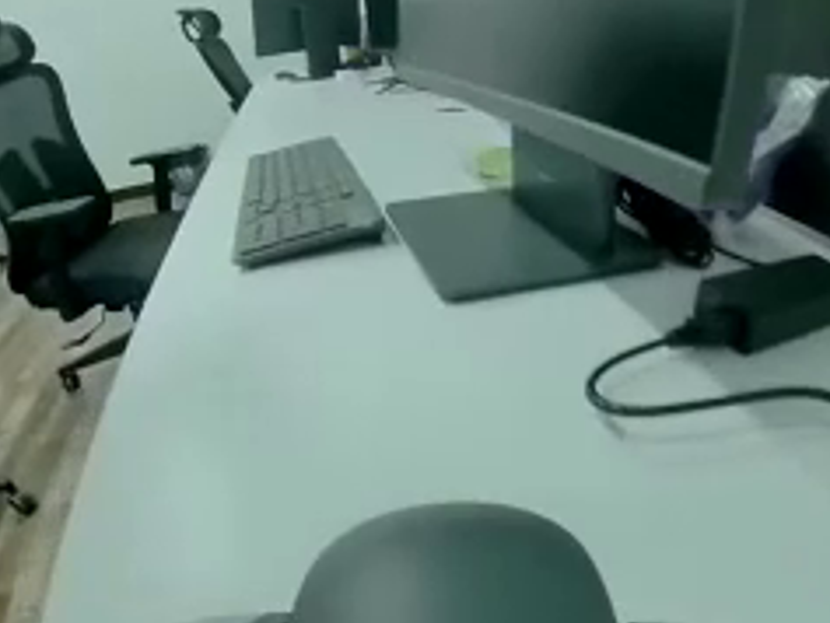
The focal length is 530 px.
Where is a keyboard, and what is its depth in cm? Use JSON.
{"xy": [306, 201], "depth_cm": 50.9}
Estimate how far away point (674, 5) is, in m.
0.165
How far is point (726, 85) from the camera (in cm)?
15.3
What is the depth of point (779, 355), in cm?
30.4
